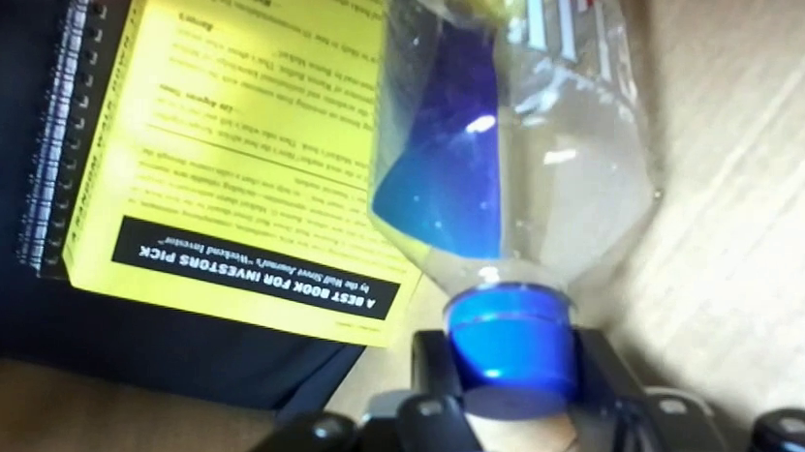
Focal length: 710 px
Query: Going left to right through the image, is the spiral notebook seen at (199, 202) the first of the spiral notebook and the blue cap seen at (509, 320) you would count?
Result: yes
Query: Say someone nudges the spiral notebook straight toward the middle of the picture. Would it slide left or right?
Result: right
